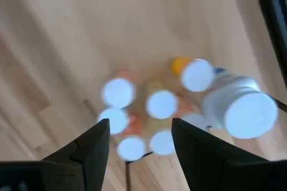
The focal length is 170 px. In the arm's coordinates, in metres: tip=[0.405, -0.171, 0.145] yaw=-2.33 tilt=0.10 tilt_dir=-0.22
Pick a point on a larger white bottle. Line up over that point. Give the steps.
Larger white bottle: at (238, 107)
Where the gripper would land: (140, 88)
Gap right in the picture ≈ 0.067 m
Gap up in the picture ≈ 0.007 m (measured in the arm's xy plane; from this camera angle, the point appears below the landing spot)
Picture right, in the arm's axes = (cos(yaw), sin(yaw)) = (cos(-2.33), sin(-2.33)) = (-0.688, -0.725)
Picture up, in the arm's axes = (-sin(yaw), cos(yaw)) = (0.725, -0.688)
Move = gap right × picture right + gap up × picture up = 0.067 × (-0.688, -0.725) + 0.007 × (0.725, -0.688) = (-0.041, -0.053) m
Goal = tip + move = (0.405, -0.171) + (-0.041, -0.053) = (0.364, -0.224) m
Length of the move = √((-0.041)² + (-0.053)²) = 0.067 m
Already lined up (within 0.02 m)? 0.067 ≥ 0.02, so no
